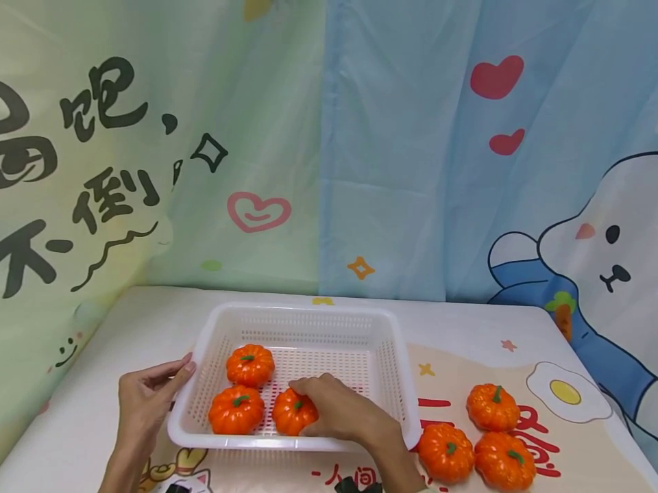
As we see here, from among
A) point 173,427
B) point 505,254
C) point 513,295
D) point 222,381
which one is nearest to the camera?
point 173,427

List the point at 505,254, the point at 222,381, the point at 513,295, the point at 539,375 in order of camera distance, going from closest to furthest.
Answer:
the point at 222,381 < the point at 539,375 < the point at 505,254 < the point at 513,295

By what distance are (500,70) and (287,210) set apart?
43.1 centimetres

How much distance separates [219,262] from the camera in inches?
30.35

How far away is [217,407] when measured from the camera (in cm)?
52.0

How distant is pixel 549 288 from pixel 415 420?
20.52 inches

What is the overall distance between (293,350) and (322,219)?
298 millimetres

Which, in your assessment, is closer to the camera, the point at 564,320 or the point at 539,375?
the point at 539,375

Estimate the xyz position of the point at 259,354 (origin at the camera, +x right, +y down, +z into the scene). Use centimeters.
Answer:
(-12.4, 21.4, 60.5)

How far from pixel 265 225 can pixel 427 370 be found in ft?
1.494

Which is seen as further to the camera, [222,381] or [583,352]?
[583,352]

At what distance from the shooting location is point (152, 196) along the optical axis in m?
0.578

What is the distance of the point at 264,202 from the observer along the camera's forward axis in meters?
0.659

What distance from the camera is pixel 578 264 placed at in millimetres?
731

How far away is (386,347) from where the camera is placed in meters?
0.623

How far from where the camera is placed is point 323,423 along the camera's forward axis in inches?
17.81

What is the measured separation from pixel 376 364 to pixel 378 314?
0.102 meters

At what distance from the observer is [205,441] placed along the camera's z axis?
448mm

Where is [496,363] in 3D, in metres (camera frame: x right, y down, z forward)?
(0.342, 0.265, 0.684)

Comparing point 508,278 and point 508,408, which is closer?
point 508,408

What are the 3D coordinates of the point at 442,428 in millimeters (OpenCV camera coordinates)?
(177, 315, 523)

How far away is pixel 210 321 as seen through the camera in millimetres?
596

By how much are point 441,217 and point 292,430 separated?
1.548 feet
